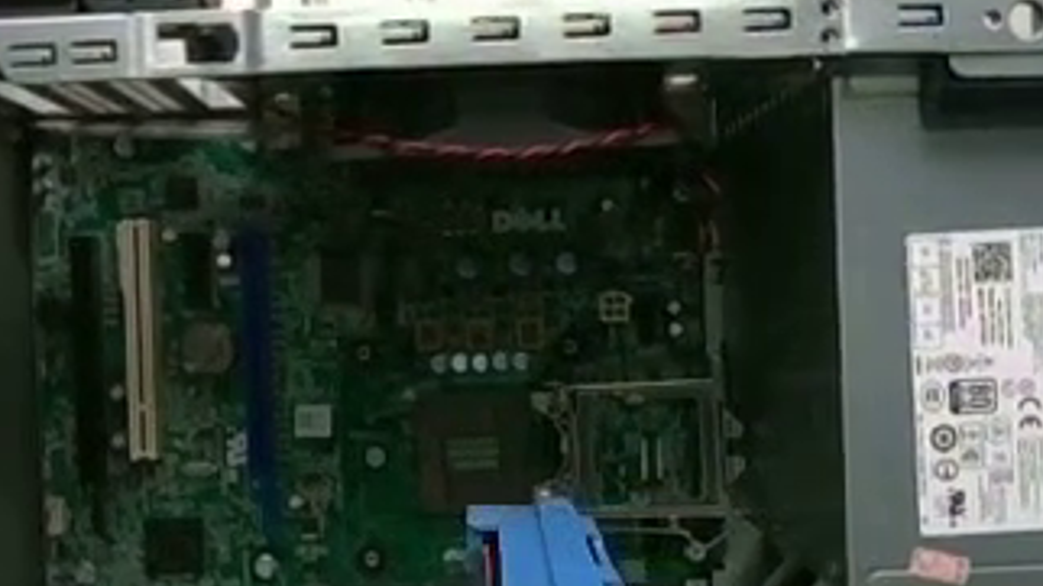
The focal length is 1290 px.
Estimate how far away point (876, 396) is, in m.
0.33
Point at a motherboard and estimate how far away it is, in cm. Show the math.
Pixel: (306, 354)
Edges: (46, 462), (726, 436)
Apparent size = sqrt((726 - 46)^2 + (462 - 436)^2) = 680 px
Actual size: about 24.4 cm
Depth = focal length * actual size / apparent size = 1290 * 24.4 / 680 = 46.3 cm
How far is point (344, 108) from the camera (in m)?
0.33
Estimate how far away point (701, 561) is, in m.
0.47
